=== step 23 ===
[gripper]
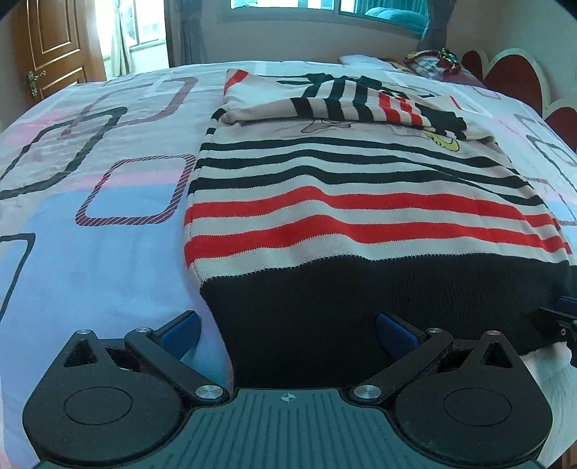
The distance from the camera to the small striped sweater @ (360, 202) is 20cm.
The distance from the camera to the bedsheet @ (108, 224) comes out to 18cm.
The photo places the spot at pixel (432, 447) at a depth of 4cm.
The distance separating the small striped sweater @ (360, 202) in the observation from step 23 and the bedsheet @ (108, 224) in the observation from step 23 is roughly 21cm.
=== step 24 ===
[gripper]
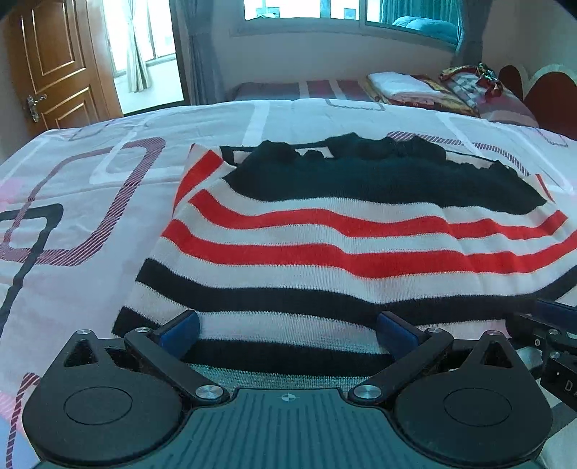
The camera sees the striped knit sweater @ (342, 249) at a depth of 16cm.
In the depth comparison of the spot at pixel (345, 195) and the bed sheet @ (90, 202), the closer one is the spot at pixel (345, 195).
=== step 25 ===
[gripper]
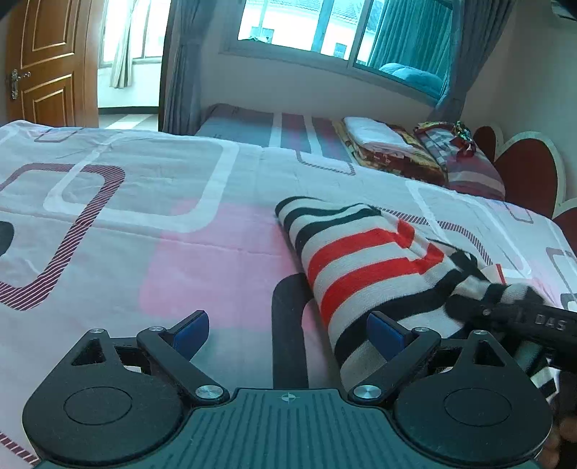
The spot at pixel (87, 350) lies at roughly 7cm from the camera.
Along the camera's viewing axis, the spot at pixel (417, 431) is 4cm out.
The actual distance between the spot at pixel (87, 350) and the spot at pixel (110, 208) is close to 23cm.
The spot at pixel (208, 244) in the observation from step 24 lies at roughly 17cm from the camera.
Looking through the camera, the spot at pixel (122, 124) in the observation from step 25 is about 237cm away.
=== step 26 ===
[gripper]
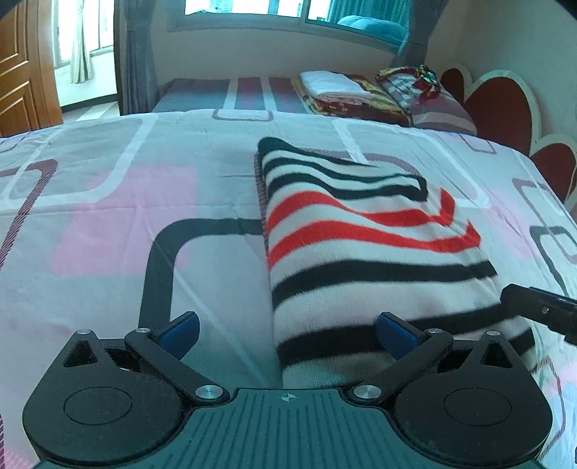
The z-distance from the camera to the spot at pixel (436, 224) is 23cm.
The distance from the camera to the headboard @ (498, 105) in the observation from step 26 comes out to 111cm.
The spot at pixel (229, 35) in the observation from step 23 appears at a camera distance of 146cm.
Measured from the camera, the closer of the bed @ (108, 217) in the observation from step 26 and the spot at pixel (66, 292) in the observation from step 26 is the spot at pixel (66, 292) in the observation from step 26.
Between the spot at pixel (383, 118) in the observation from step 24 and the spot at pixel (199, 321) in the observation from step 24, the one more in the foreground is the spot at pixel (199, 321) in the observation from step 24.
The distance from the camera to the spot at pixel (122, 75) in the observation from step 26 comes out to 121cm.
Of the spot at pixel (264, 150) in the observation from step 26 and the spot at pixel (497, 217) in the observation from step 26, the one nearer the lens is the spot at pixel (264, 150) in the observation from step 26.
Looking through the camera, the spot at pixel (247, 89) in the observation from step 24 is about 146cm away.
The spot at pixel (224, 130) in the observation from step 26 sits 37cm from the camera.
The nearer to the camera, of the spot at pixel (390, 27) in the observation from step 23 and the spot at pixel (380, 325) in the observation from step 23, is the spot at pixel (380, 325) in the observation from step 23.
